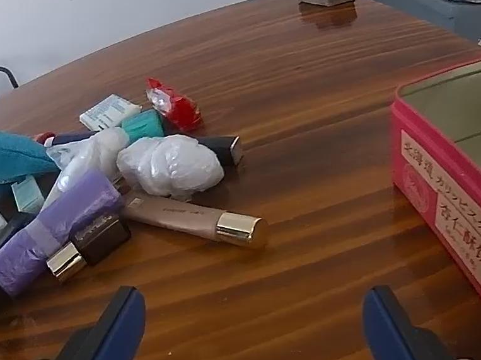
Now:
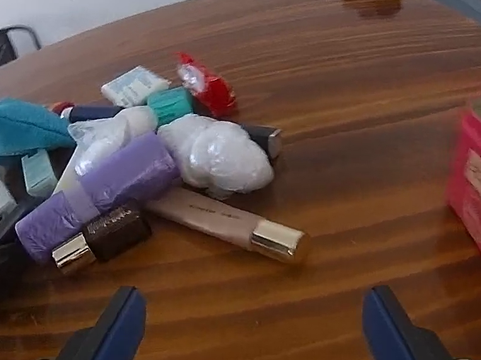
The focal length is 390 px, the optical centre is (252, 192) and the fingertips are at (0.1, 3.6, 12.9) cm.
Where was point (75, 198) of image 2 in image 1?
[61, 212]
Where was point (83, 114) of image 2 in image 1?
[63, 141]
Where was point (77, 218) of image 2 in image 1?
[64, 230]
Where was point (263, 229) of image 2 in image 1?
[225, 220]
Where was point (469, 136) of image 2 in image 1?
[399, 119]
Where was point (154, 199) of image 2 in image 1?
[131, 206]
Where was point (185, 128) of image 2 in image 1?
[147, 142]
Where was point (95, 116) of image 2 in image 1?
[72, 140]
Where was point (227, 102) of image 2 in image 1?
[193, 119]
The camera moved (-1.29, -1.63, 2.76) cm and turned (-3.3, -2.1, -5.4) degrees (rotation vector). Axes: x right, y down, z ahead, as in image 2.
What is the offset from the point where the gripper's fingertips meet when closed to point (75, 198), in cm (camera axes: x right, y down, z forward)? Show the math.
In image 1: (61, 212)
Lens distortion: noticeable, but triangulation still works here
With the camera's turn undone = (61, 212) rotated by (3.3, 2.1, 5.4) degrees = (78, 172)
Parallax in y = 172 - 198 = -26 px
Pixels from centre = 172 - 192 = -20 px
Depth = (focal length · move down - pixels from centre · move ahead) / parallax = (390 · (-1.63) - (-20) · 2.76) / (-26) = (-635.7 - (-55.2)) / (-26) = -580.5 / (-26) = 22.3 cm
Right of the camera ≈ -10.9 cm
Down from the camera ≈ 0.4 cm
From the fingertips = (right, down, depth) - fingertips = (-10.9, 0.4, 22.3) - (0.1, 3.6, 12.9) = (-11.0, -3.2, 9.4) cm
Would the fingertips close on that exact spot? no
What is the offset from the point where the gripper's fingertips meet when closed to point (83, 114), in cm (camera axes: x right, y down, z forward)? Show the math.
In image 1: (63, 141)
Lens distortion: noticeable, but triangulation still works here
With the camera's turn undone = (63, 141) rotated by (3.3, 2.1, 5.4) degrees = (85, 102)
Parallax in y = 102 - 114 = -12 px
Pixels from centre = 102 - 192 = -90 px
Depth = (focal length · move down - pixels from centre · move ahead) / parallax = (390 · (-1.63) - (-90) · 2.76) / (-12) = (-635.7 - (-248.4)) / (-12) = -387.3 / (-12) = 32.3 cm
Right of the camera ≈ -15.3 cm
Down from the camera ≈ -7.0 cm
From the fingertips = (right, down, depth) - fingertips = (-15.3, -7.0, 32.3) - (0.1, 3.6, 12.9) = (-15.4, -10.6, 19.4) cm
Would the fingertips close on that exact spot? no
